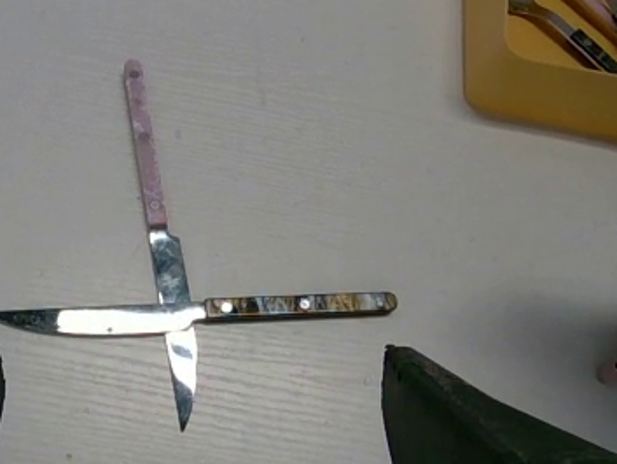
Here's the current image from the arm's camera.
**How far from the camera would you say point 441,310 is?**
Point 441,310 sits about 16.9 in away.

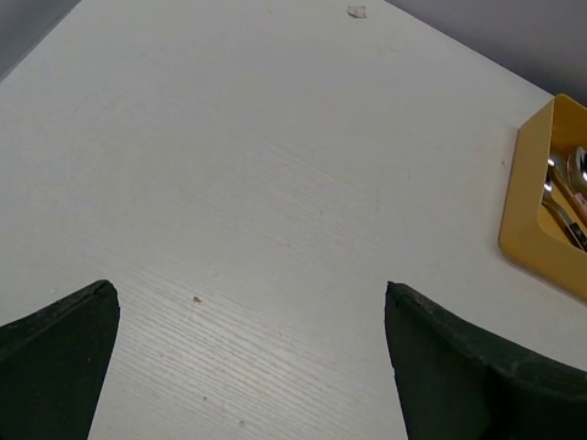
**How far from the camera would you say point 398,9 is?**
Point 398,9 sits about 25.8 in away.

